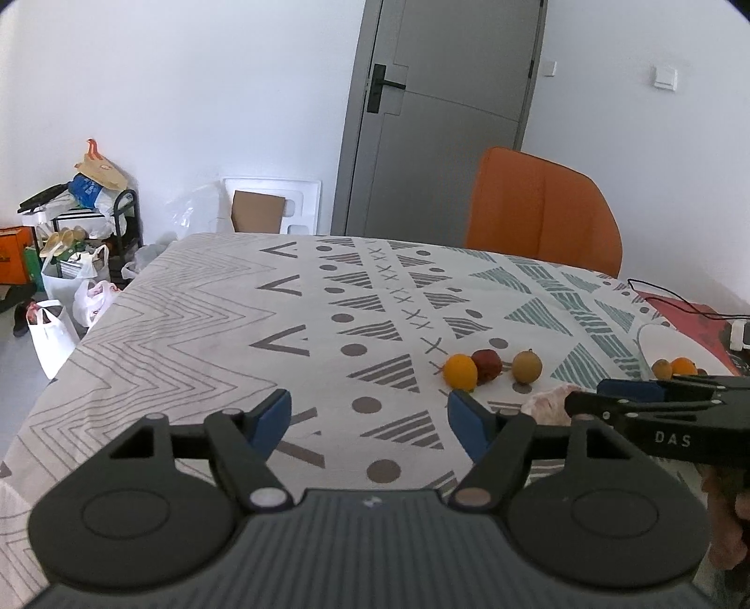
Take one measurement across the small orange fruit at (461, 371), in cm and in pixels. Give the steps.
Actual span ≈ 2.5 cm
Edge pixels: (443, 369), (478, 374)
Span in pixels = √((478 − 443)² + (374 − 369)²) = 35 px
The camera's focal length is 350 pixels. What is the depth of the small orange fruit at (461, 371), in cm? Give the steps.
Depth = focal length × actual span / span in pixels = 350 × 2.5 / 35 = 25.0 cm
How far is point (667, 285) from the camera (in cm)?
76.6
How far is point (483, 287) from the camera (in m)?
0.38
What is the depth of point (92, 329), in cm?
21.8
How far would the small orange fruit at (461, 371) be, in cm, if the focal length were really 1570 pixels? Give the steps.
Depth = focal length × actual span / span in pixels = 1570 × 2.5 / 35 = 112.1 cm
